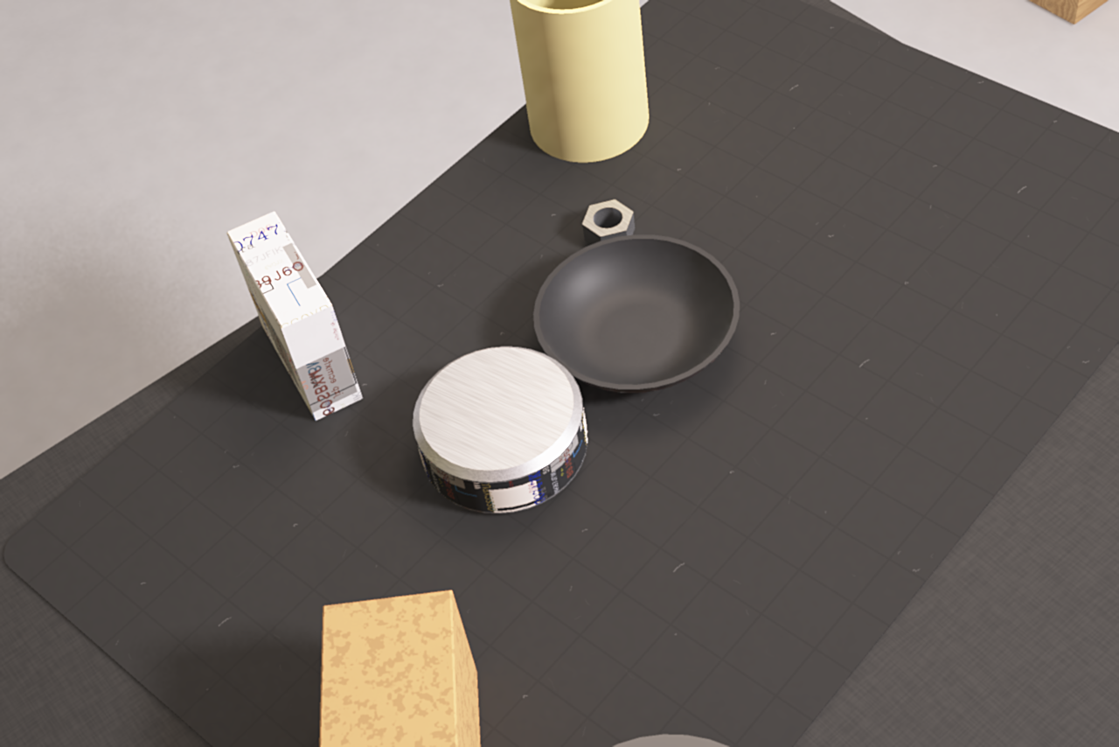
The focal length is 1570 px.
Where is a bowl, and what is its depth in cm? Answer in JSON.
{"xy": [636, 312], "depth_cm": 84.8}
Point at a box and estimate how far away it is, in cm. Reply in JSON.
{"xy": [295, 315], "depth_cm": 77.5}
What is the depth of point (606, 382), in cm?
79.2
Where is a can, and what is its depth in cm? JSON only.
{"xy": [501, 429], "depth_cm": 76.7}
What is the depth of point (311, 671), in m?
0.733
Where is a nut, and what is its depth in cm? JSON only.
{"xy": [608, 217], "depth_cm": 89.4}
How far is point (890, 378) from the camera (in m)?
0.806
